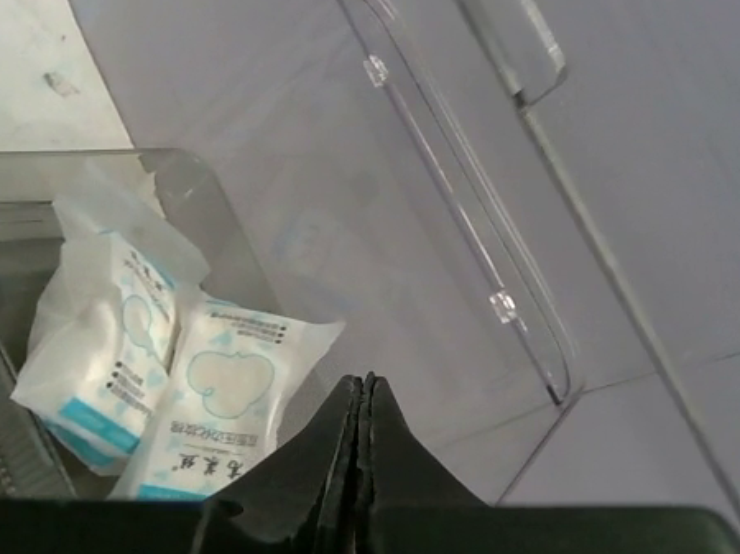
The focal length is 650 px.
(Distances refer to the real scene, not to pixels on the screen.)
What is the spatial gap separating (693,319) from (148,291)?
320mm

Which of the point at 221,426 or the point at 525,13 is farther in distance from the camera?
the point at 525,13

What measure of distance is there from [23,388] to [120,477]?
78 mm

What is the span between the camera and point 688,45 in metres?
0.38

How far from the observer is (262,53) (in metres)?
0.54

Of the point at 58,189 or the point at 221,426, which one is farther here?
the point at 58,189

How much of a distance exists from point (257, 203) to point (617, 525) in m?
0.55

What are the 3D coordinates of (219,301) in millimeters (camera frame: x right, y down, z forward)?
(-92, 16, 400)

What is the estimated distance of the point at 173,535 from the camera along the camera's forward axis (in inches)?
1.27

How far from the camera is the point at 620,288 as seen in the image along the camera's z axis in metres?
0.41

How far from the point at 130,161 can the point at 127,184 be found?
17 mm

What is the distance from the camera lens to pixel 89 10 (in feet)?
2.11

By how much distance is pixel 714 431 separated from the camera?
0.39 metres

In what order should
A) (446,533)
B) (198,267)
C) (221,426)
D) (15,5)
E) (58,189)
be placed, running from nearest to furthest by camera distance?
(446,533) → (221,426) → (58,189) → (198,267) → (15,5)

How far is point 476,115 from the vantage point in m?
0.45

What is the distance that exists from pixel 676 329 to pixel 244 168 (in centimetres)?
36.6

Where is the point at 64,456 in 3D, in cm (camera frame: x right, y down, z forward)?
(-14.7, 8.7, 30.8)

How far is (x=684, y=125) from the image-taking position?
0.38m

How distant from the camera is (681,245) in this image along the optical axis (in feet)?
1.27

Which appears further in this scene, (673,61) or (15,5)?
(15,5)

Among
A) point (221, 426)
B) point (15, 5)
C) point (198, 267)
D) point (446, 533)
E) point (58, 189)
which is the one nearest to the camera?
point (446, 533)

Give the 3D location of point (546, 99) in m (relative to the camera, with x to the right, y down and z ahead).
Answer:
(0.115, -0.115, 0.423)

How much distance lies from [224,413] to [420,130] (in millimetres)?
182
